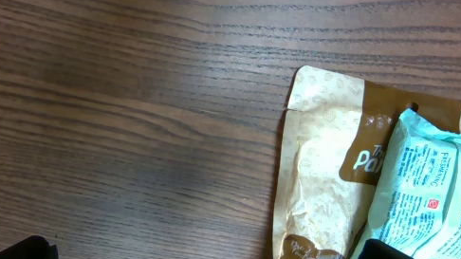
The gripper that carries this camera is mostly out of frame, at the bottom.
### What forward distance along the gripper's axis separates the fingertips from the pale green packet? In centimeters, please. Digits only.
7.0

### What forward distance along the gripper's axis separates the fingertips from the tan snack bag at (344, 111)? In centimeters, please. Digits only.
10.7

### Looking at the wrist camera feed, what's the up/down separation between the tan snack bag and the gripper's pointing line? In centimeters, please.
up by 0.9

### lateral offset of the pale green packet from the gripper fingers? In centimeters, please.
right by 13.6

